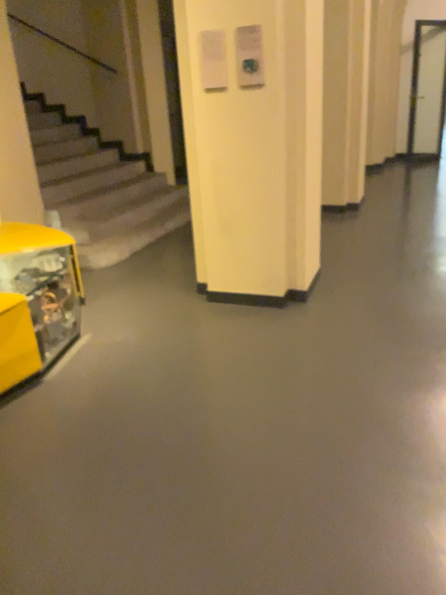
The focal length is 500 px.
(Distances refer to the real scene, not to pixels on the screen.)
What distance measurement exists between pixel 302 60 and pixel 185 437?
7.64 feet

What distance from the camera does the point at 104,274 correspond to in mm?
4238

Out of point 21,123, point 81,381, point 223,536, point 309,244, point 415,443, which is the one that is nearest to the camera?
point 223,536

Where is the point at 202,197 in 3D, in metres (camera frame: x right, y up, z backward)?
(-0.13, 0.62, -3.34)

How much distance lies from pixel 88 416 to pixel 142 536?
0.80m

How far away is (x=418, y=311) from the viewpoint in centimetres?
327

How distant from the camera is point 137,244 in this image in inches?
193

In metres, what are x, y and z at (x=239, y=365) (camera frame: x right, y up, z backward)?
(0.10, -0.41, -2.76)

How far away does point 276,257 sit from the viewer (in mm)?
3266

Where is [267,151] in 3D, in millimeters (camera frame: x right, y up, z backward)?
(273, 844, -3027)

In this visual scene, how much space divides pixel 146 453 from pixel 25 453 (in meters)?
0.53

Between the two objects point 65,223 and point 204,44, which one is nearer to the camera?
point 204,44

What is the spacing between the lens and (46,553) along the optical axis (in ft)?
5.49

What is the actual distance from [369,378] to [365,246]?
2289 mm

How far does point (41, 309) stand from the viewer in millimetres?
2961

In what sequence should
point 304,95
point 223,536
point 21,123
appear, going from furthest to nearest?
point 21,123, point 304,95, point 223,536

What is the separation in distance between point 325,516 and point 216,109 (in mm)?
2328

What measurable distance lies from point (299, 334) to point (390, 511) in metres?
1.39

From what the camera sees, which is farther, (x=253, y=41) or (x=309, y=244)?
(x=309, y=244)

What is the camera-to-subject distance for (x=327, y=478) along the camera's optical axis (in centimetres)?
191

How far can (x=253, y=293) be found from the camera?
11.2 ft

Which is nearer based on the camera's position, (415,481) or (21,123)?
(415,481)

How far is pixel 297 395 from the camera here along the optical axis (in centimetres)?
244
